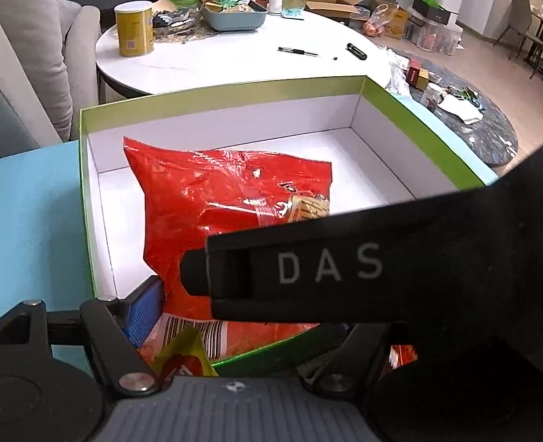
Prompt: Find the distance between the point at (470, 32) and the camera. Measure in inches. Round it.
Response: Approximately 125 in

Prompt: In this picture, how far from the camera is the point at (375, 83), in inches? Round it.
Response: Approximately 12 in

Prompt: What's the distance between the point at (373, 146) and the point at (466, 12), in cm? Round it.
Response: Approximately 426 cm

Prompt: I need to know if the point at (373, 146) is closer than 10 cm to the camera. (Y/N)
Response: N

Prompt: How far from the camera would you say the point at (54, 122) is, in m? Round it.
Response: Approximately 0.43 m

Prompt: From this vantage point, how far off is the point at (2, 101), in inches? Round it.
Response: Approximately 9 in

